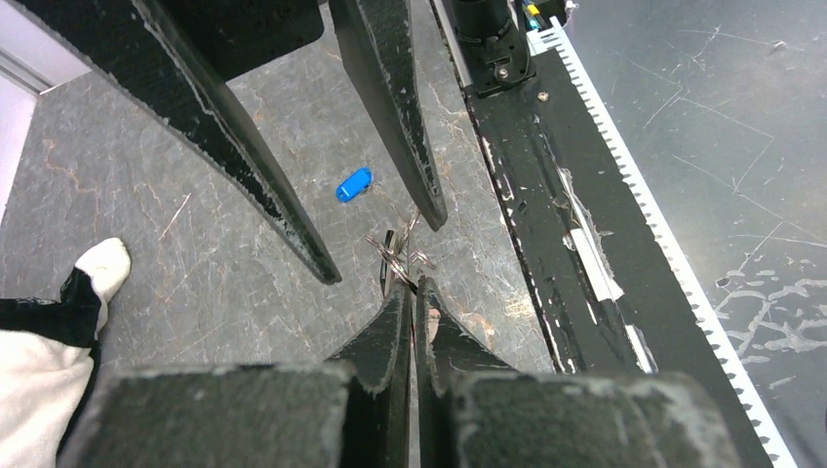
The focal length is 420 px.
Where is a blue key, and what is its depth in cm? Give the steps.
Position in the image: (360, 179)
Opposite edges: (339, 198), (370, 172)
Apparent size = √((370 − 339)² + (198 − 172)²) = 40 px
Actual size ≈ 4.6 cm
Depth = focal length × actual size ÷ apparent size = 420 × 4.6 ÷ 40 = 48.3 cm
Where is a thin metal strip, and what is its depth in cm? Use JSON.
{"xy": [555, 39], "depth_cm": 48.2}
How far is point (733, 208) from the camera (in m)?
0.357
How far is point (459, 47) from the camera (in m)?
0.505
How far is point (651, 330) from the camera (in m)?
0.337
